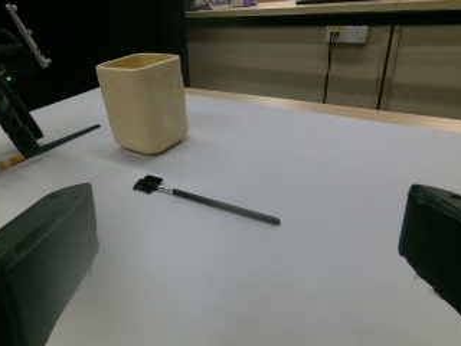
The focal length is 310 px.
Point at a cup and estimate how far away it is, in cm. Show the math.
Position in the image: (144, 101)
Opposite edges: (107, 111), (185, 97)
Size in the image = sqrt((185 - 107)**2 + (111 - 97)**2) = 79 px
Actual size ~ 9.8 cm
Distance = focal length * actual size / size in the image = 310 * 9.8 / 79 = 38.5 cm
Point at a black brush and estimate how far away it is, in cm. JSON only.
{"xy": [205, 199], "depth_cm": 30.3}
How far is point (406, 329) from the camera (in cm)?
18.0
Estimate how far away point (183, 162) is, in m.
0.378
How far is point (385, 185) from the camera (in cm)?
30.3
